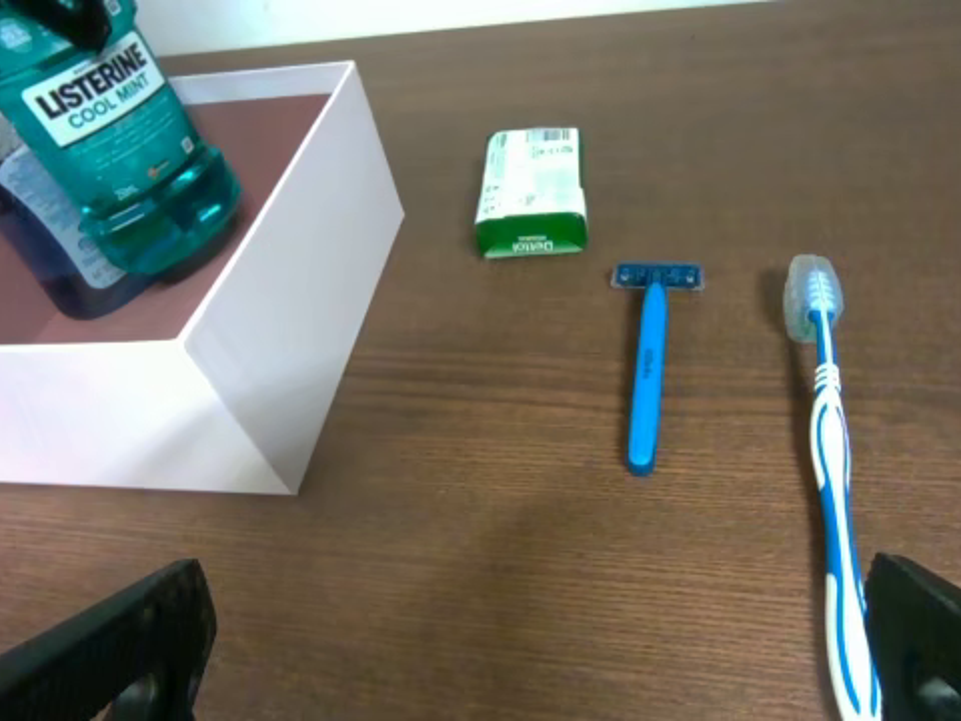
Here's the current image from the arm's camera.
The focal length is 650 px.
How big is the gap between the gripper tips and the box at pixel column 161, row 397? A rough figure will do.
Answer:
My estimate: 17 cm.
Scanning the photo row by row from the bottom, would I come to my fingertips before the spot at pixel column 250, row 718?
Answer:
No.
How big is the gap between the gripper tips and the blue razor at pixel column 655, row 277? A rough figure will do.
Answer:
My estimate: 24 cm.
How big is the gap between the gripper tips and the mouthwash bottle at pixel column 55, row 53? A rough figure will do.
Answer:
My estimate: 29 cm.
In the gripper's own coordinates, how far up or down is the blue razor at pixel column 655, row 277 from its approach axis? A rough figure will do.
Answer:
It's 2 cm down in the gripper's frame.
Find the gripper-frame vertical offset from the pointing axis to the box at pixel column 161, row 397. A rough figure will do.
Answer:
The gripper should go 3 cm down.
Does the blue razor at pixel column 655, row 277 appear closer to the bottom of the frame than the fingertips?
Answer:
No.
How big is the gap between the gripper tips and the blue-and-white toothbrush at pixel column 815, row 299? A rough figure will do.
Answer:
My estimate: 22 cm.
